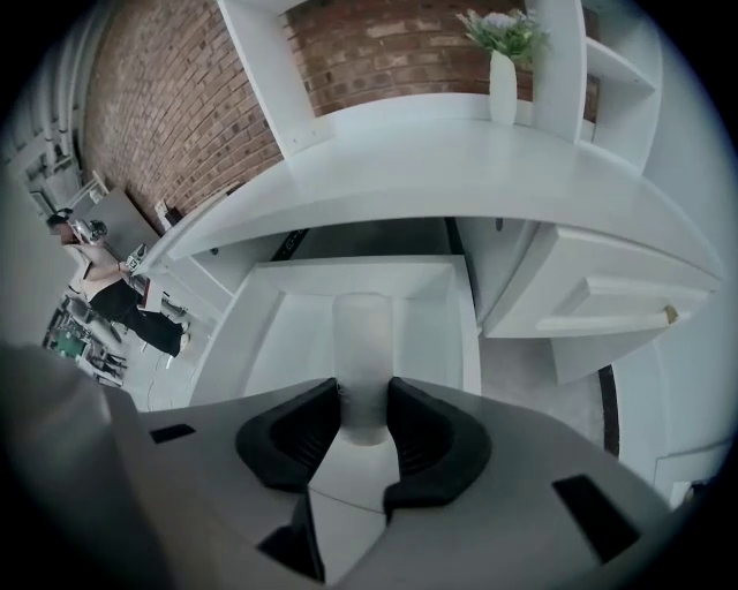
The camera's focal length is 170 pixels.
Prompt: how far away is the pulled-out white desk drawer @ (277,334) from the camera in this shot
Report lengths in centimeters. Leave out the unit.
Response: 26.9

